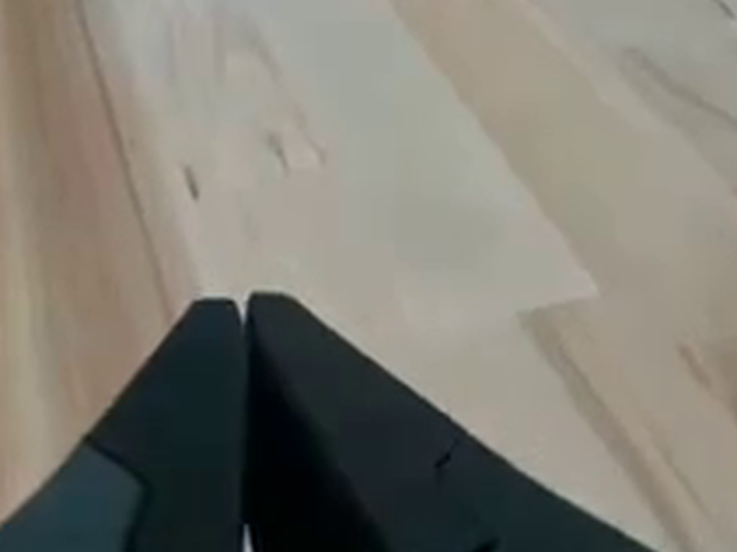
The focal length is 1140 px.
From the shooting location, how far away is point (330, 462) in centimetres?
7.5

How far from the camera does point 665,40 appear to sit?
13.81 inches

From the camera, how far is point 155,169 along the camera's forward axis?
325 millimetres

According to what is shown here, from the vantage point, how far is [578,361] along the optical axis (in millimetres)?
265

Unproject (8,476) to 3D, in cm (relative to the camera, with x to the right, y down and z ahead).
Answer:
(-8.0, 4.5, 24.8)

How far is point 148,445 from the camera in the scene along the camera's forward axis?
7.4 centimetres

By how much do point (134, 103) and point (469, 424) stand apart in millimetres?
158

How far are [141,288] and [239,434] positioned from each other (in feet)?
0.716

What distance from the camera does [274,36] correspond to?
371 millimetres

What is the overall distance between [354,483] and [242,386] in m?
0.017

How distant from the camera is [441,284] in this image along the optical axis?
28.5 cm

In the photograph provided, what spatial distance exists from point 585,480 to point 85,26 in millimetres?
238

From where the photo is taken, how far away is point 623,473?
0.244 meters

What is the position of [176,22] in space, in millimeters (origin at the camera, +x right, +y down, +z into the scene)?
(-66, -87, 383)

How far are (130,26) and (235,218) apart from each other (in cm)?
11.4

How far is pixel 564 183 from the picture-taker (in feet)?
1.013

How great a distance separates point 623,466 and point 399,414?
0.558ft

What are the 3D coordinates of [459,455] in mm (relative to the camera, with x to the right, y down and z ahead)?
(5, 11, 77)
